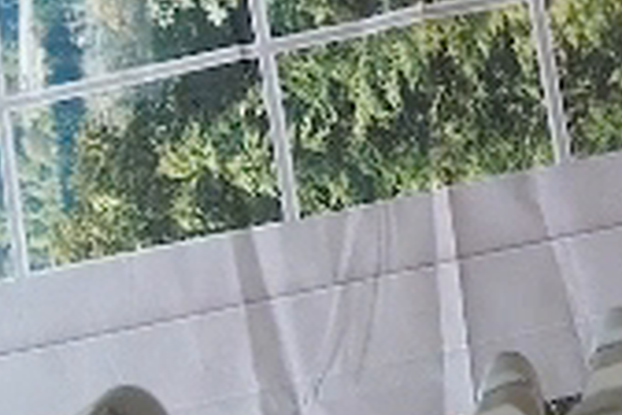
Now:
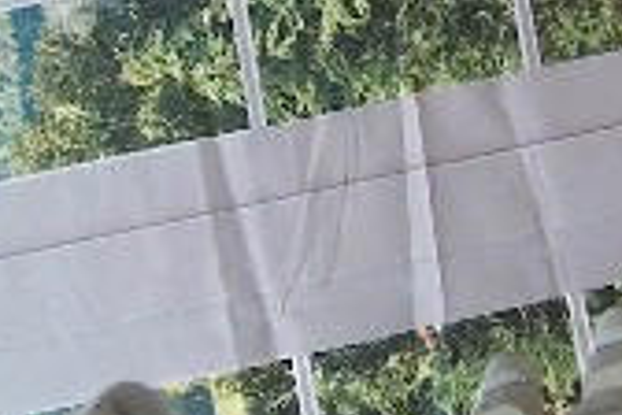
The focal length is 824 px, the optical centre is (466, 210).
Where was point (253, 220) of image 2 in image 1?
[286, 311]
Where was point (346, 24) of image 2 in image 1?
[378, 116]
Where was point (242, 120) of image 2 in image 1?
[275, 212]
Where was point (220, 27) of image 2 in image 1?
[255, 120]
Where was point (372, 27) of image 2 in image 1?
[404, 120]
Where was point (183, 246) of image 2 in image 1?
[217, 336]
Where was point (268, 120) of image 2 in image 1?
[301, 212]
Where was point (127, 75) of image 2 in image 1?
[164, 168]
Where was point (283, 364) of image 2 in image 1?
out of view
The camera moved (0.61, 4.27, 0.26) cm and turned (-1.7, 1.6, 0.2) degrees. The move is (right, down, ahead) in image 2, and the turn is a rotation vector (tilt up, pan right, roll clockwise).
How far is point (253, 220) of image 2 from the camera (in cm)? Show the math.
Same point in image 1: (286, 311)
Lens distortion: small, but non-square pixels can throw off triangulation
Depth: about 57.6 cm
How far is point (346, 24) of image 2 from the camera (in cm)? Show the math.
Same point in image 1: (378, 116)
Lens distortion: small, but non-square pixels can throw off triangulation
Depth: about 58.2 cm
